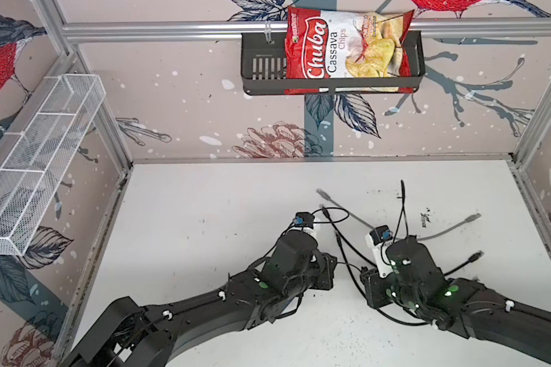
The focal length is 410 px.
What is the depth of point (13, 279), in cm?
81.4
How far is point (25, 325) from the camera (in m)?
0.839
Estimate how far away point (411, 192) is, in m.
1.168
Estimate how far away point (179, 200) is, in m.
1.157
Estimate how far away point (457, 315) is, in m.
0.606
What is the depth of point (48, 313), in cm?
91.4
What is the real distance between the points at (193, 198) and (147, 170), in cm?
21.5
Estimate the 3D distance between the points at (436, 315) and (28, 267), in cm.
80.7
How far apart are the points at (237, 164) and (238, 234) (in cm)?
30.2
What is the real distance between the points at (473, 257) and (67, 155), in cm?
93.6
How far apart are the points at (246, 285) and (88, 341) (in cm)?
23.0
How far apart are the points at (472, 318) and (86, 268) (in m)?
0.927
